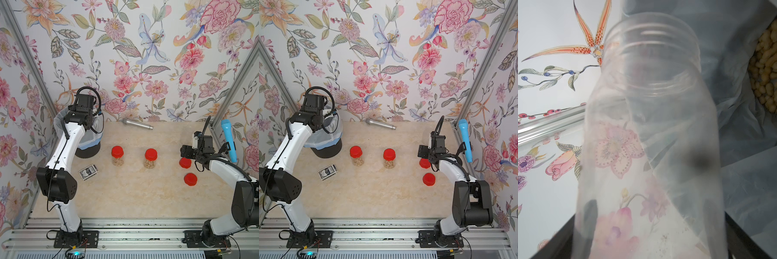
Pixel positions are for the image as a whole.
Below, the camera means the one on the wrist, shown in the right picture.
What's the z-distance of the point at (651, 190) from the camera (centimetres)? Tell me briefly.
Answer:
Roughly 5.7cm from the viewpoint.
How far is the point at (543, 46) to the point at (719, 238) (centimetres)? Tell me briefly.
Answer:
That's roughly 34.2cm.
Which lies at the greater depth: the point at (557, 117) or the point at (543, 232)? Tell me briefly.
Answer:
That's the point at (557, 117).
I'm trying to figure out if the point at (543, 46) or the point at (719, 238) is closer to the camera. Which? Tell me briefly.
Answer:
the point at (719, 238)
